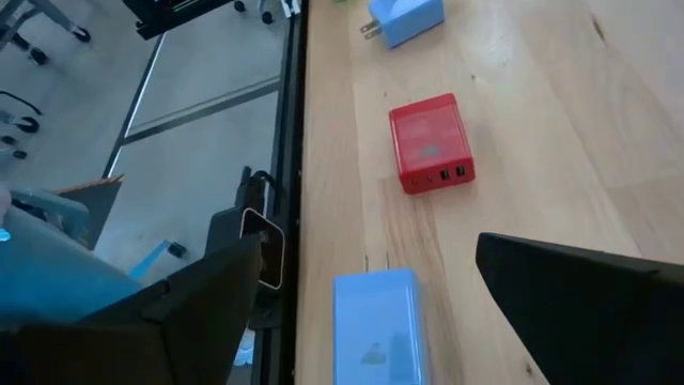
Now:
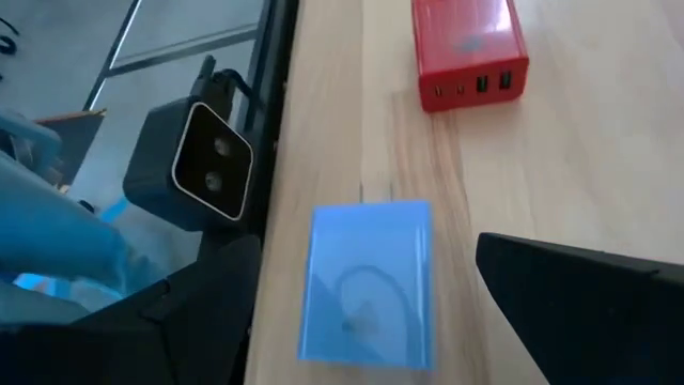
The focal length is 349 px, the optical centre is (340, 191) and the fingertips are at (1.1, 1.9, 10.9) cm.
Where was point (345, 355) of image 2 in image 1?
[366, 381]
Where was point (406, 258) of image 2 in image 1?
[402, 310]
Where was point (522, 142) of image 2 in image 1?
[478, 214]
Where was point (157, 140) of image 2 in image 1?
[222, 241]
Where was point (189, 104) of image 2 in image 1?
[241, 211]
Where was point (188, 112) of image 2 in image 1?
[241, 218]
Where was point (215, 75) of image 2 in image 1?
[252, 179]
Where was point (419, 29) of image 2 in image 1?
[397, 140]
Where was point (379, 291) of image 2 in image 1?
[387, 335]
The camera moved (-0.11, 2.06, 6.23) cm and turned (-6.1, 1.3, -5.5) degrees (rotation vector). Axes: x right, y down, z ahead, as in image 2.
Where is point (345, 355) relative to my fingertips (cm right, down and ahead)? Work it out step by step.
Same point in image 1: (366, 381)
Lens distortion: small, but the shift is too small to rely on once the turn is undone
Depth ≈ 11.0 cm
Right of the camera = (x - centre x) · depth / focal length = (345 - 340) · 11.0 / 349 = 0.2 cm
Down from the camera = (y - centre y) · depth / focal length = (355 - 191) · 11.0 / 349 = 5.2 cm
From the fingertips = (right, down, depth) - fingertips = (0.2, 5.2, 11.0) - (1.1, 1.9, 10.9) = (-0.9, 3.3, 0.1) cm
Between the fingers? no
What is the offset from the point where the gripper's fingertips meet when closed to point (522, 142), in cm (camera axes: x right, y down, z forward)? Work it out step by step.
Same point in image 1: (478, 214)
Lens distortion: small
Corrected for the turn = (478, 214) rotated by (6.1, -1.3, 5.5) degrees = (467, 189)
Shift in x = 467 - 522 = -55 px
Pixels from centre = 467 - 340 = 127 px
Depth = (focal length · move right - pixels from centre · move ahead) / shift = (349 · (-0.11) - 127 · 6.23) / (-55) = (-38.39 - 791.21) / (-55) = -829.6 / (-55) = 15.1 cm
Right of the camera = (x - centre x) · depth / focal length = (522 - 340) · 15.1 / 349 = 7.9 cm
Down from the camera = (y - centre y) · depth / focal length = (142 - 191) · 15.1 / 349 = -2.1 cm
From the fingertips = (right, down, depth) - fingertips = (7.9, -2.1, 15.1) - (1.1, 1.9, 10.9) = (6.8, -4.0, 4.2) cm
Between the fingers? no
